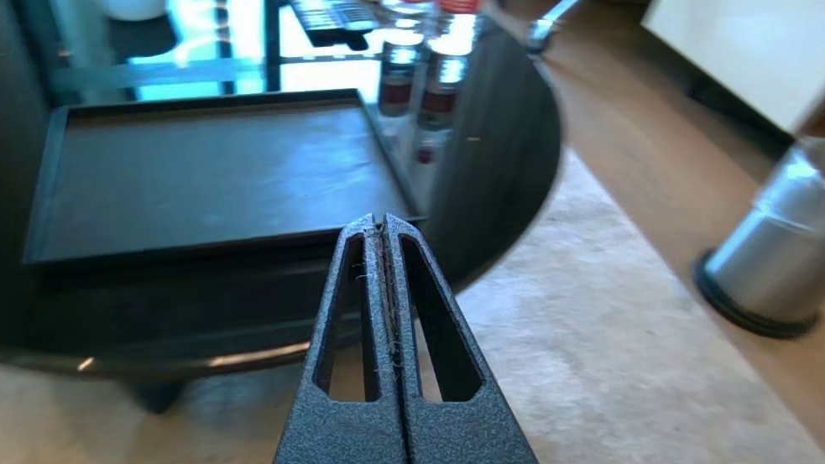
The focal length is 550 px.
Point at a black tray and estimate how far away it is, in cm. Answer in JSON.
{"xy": [187, 178], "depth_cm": 58.3}
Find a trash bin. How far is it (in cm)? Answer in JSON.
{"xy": [791, 252], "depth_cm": 96.4}
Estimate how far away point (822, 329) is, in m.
1.047
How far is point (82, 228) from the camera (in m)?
0.530
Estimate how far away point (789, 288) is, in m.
1.003
